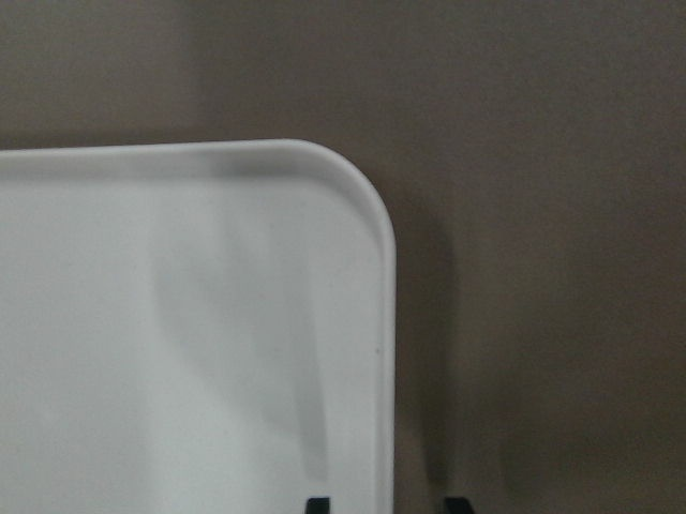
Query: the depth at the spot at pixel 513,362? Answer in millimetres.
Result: Around 150 millimetres
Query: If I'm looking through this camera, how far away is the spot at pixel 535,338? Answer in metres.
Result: Around 0.147 metres
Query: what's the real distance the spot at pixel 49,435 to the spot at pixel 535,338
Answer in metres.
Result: Around 0.189 metres
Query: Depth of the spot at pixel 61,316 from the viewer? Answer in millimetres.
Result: Around 194 millimetres
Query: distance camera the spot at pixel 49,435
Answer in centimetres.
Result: Around 20.0 centimetres
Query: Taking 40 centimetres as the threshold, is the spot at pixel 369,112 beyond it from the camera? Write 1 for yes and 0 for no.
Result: 0
